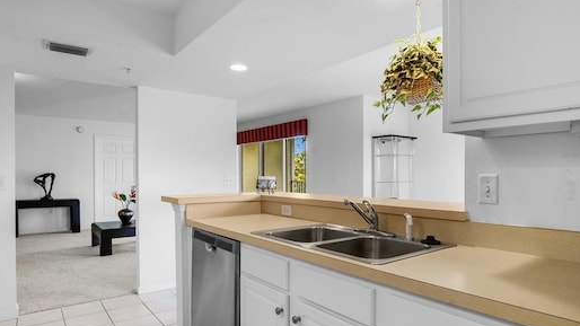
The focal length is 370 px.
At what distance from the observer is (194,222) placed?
240 centimetres

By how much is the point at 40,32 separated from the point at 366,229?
7.88 ft

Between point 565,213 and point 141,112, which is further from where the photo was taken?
point 141,112

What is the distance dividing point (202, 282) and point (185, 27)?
1.75 metres

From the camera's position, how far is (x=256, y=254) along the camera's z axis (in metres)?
1.85

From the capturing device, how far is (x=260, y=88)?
13.3 ft

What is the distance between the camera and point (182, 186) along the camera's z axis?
13.5 ft

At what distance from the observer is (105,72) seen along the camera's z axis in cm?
336

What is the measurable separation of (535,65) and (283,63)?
2.22m

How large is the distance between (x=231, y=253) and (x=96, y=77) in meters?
2.52

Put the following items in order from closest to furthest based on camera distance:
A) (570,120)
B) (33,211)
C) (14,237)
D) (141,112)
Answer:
(570,120)
(14,237)
(141,112)
(33,211)

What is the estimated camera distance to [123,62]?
9.99 feet

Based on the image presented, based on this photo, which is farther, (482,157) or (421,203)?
(421,203)

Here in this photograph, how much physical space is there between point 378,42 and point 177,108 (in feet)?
7.90

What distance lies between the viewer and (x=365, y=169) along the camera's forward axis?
562 cm

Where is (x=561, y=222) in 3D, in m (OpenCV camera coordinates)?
(0.96, 0.21, 1.34)

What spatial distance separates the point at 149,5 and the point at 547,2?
2464 mm

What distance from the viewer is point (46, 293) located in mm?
3678

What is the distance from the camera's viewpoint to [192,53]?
9.26 feet

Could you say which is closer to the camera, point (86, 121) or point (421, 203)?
point (421, 203)

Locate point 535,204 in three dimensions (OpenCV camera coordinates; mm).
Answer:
(912, 155, 1402)

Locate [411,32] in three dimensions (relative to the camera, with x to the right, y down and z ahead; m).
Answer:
(0.78, -0.84, 2.39)

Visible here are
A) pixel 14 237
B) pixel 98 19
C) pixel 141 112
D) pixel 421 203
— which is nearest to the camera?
pixel 421 203
